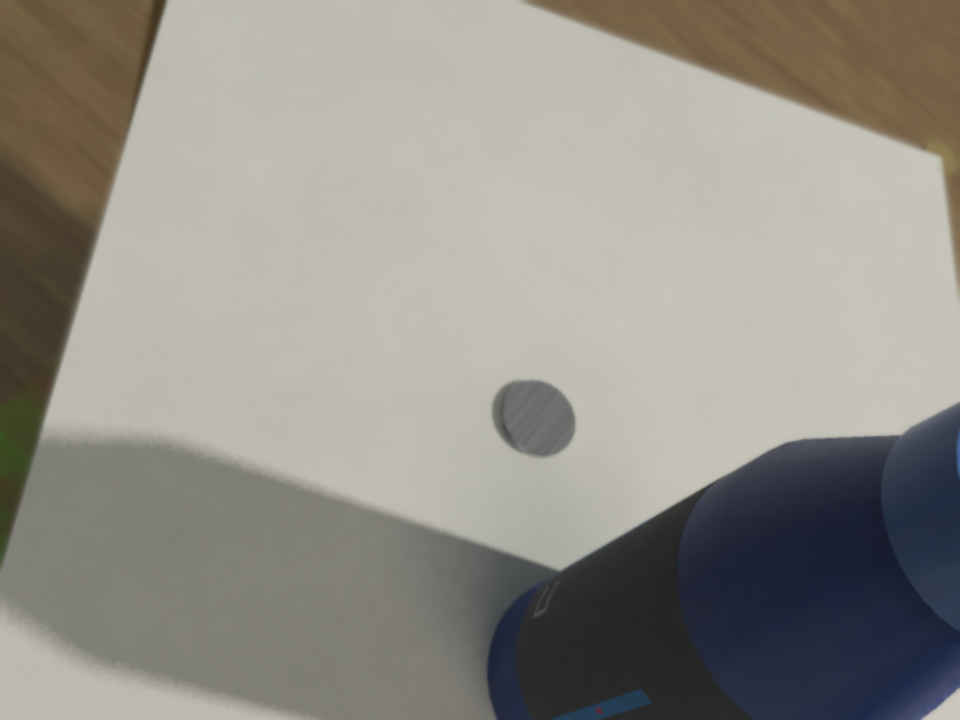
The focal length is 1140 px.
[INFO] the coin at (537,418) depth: 25.9 cm
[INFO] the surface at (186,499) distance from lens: 22.3 cm
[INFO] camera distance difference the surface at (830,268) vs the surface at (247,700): 10.6 cm
